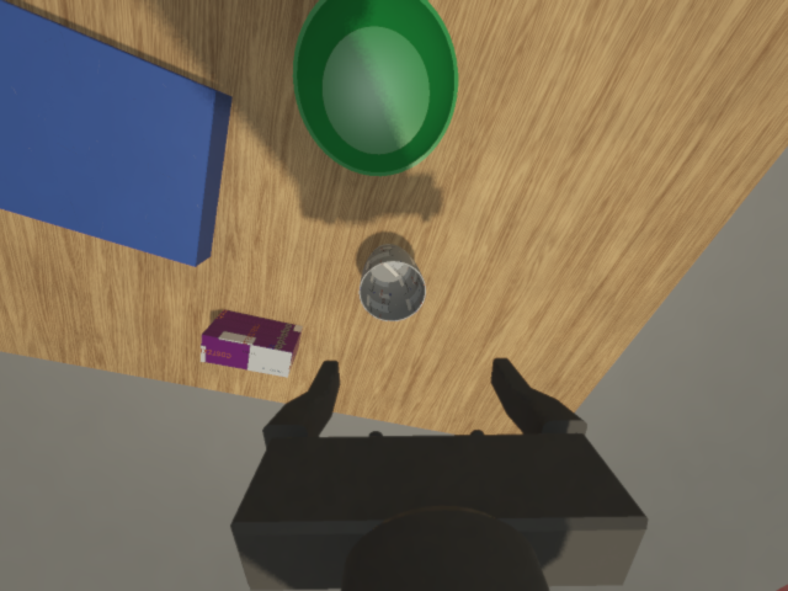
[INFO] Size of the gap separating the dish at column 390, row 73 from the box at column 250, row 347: 0.222 m
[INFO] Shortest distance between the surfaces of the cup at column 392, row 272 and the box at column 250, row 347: 0.118 m
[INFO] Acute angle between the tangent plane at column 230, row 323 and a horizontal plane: 90°
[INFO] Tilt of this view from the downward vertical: 27°
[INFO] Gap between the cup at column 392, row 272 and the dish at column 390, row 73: 0.076 m
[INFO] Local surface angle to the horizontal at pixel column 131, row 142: 0°
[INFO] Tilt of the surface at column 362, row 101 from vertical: 90°
